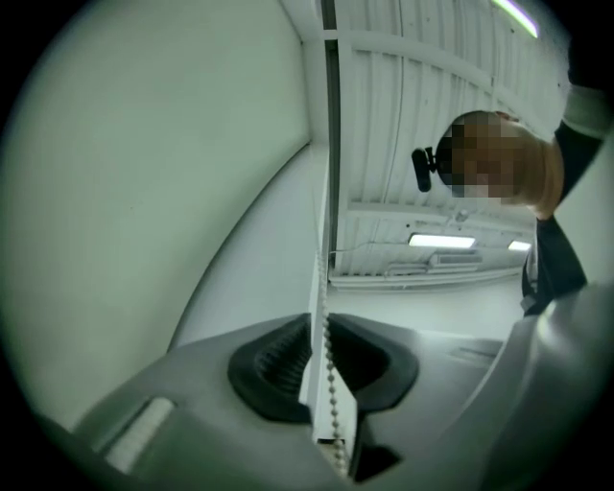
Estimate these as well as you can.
### In this photo, does the spot at (430, 288) lie less than 1 m from the point the shot was taken from? (Y/N)
N

### Estimate the distance that separates the spot at (430, 288) and the spot at (342, 307). Answer in m.
Straight line: 1.7 m.

### The spot at (368, 138): less than 3 m from camera? (Y/N)
Y

### Does the spot at (342, 307) fall at a range of less than 3.2 m from the camera? (Y/N)
Y

### How far into the scene is the spot at (415, 181), counting from the camera, in m?
1.3 m.

### Compute the depth of the spot at (389, 200) in camera coordinates. Answer in m.
Maybe 1.5 m.

